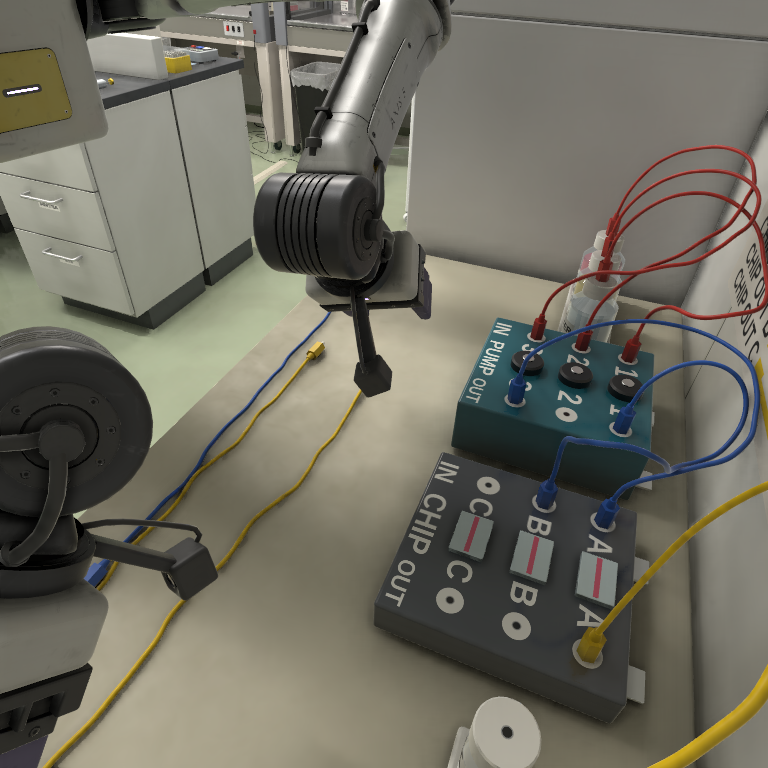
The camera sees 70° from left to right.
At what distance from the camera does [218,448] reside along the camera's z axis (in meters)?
0.57

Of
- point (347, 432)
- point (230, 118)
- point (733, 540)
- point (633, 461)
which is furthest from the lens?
point (230, 118)

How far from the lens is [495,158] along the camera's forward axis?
81.3cm

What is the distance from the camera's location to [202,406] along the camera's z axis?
61.7 centimetres

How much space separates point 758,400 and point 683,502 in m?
0.15

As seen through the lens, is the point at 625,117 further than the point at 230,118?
No

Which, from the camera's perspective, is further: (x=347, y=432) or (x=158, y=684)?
(x=347, y=432)

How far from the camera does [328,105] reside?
1.316 ft

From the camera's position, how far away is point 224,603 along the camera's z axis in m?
0.44

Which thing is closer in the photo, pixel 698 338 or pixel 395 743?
pixel 395 743

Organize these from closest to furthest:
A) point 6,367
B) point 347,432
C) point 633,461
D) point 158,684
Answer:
point 6,367 → point 158,684 → point 633,461 → point 347,432

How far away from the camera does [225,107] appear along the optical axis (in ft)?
7.09

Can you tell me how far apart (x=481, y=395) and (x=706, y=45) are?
0.51 m

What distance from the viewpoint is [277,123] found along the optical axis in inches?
145.04

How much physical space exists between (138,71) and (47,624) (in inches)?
83.29

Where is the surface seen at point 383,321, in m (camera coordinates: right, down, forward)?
(-0.001, -0.087, 0.763)

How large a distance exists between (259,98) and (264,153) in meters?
1.04

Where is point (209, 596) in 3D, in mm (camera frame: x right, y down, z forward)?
(-141, 171, 444)

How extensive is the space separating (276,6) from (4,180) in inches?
84.05

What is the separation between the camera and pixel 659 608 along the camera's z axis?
1.473 ft

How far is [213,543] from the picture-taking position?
48.2cm

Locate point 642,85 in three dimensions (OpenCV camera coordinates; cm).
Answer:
(32.6, -37.6, 69.4)

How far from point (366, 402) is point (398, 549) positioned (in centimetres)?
22.1
